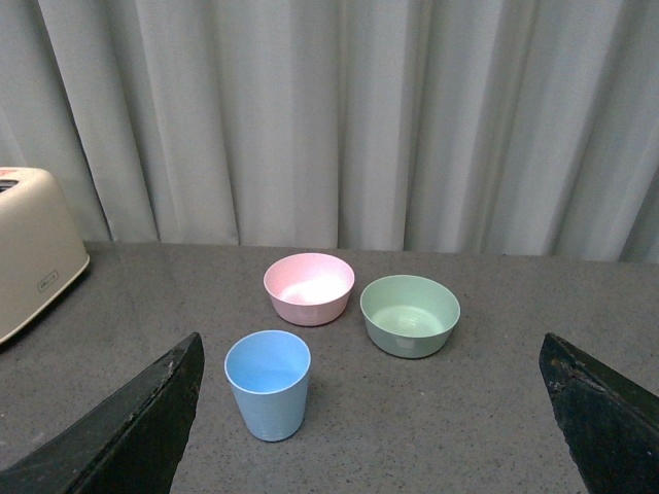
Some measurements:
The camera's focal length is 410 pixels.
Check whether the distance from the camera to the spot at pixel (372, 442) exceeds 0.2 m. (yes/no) Yes.
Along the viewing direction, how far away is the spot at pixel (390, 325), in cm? 52.2
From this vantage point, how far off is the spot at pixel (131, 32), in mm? 551
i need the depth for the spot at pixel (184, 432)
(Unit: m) 0.089
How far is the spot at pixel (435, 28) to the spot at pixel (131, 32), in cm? 41.3
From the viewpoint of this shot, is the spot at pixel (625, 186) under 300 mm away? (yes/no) No.
